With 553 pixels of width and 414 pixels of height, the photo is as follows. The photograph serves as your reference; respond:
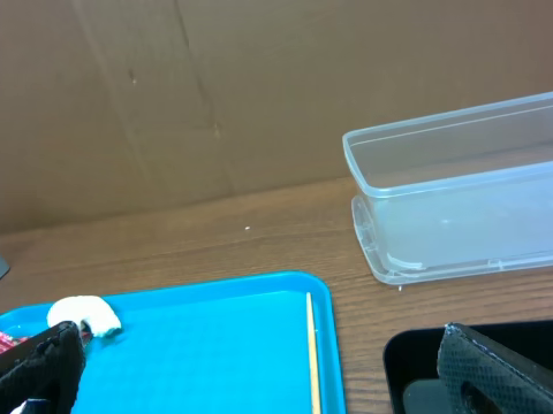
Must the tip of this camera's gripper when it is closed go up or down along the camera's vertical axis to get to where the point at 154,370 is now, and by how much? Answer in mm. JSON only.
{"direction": "down", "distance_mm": 115}

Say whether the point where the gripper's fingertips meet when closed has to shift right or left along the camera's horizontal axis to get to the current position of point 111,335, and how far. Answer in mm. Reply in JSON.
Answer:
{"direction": "left", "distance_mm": 172}

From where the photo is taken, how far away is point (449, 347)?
0.092m

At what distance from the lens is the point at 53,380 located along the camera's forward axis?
0.263ft

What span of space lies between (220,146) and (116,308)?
30.5cm

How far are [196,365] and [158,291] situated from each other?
0.114 m

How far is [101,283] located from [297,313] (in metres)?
0.284

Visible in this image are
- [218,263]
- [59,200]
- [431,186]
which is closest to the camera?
[431,186]

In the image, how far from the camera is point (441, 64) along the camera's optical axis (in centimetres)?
54.1

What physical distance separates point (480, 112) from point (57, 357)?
50.0cm

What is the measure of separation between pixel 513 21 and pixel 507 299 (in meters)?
0.395

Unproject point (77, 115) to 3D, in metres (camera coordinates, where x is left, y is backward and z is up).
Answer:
(0.330, -0.601, 0.152)

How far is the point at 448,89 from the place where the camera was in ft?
1.828

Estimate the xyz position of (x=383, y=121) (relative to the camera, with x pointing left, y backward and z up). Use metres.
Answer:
(-0.164, -0.583, 0.132)

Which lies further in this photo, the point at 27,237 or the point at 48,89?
the point at 27,237

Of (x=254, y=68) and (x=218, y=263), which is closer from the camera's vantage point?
(x=218, y=263)

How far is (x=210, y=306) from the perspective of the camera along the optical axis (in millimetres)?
400

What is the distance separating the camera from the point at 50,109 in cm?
59.8

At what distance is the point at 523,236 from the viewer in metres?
0.351

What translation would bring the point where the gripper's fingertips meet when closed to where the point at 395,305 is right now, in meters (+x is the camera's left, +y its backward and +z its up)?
(-0.115, -0.259, -0.058)

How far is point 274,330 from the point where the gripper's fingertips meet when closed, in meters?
0.269

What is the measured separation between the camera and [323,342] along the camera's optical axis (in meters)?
0.324

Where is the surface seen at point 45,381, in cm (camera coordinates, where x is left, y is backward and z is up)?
(4.9, -7.7, -3.7)

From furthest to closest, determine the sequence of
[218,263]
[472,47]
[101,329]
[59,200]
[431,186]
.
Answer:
[59,200], [472,47], [218,263], [101,329], [431,186]

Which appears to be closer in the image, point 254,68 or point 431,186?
point 431,186

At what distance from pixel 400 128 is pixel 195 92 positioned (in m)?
0.309

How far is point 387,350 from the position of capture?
0.262m
